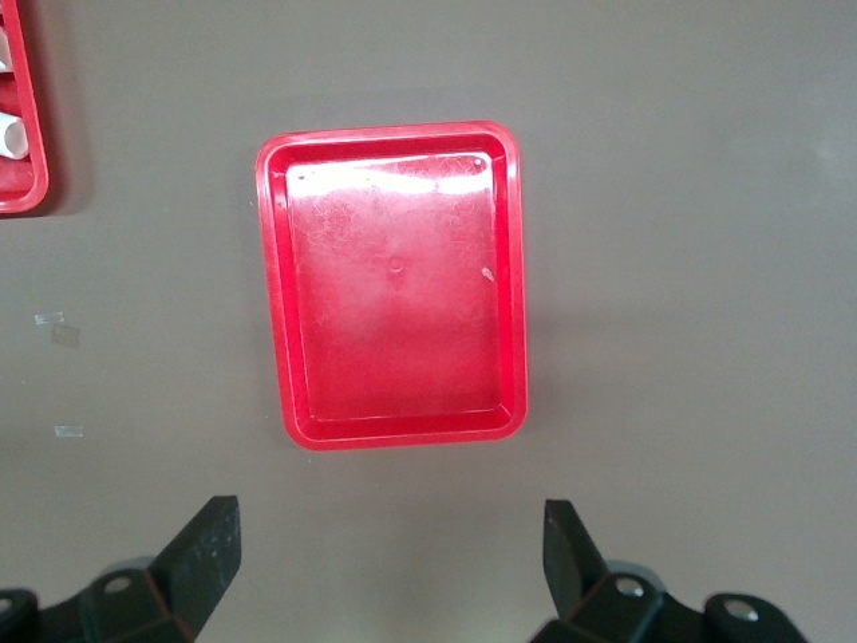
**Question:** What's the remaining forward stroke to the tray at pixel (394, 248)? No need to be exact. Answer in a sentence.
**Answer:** The forward distance from the fingertips along the gripper's axis to the tray at pixel (394, 248) is 41 centimeters.

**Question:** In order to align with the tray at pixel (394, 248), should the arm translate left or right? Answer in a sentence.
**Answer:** The lateral correction needed for the tray at pixel (394, 248) is to the left.

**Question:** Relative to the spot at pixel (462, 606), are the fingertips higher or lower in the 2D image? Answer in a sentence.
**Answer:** The fingertips are higher in the 2D image.

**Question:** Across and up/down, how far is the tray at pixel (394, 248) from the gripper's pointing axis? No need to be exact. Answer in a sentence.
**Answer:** The sideways and vertical offset from the gripper's axis to the tray at pixel (394, 248) is 3 centimeters to the left and 9 centimeters up.

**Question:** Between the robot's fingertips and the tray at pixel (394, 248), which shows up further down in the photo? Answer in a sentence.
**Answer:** The robot's fingertips are further down in the photo.

